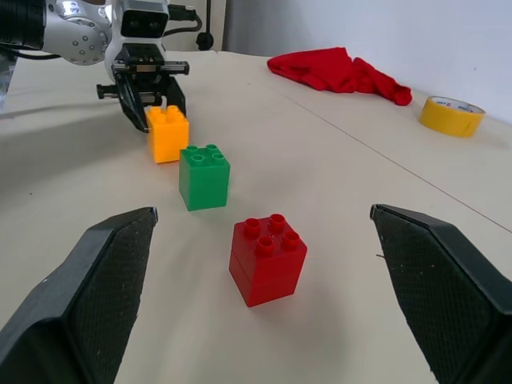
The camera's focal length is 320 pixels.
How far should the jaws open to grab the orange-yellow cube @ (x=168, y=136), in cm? 3.7 centimeters
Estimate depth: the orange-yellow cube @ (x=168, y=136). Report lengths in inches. 11.3 inches
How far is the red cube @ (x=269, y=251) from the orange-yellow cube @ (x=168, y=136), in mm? 170 millimeters
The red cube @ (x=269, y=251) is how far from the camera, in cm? 16.4 centimeters
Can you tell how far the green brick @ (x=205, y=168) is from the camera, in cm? 23.1 centimeters
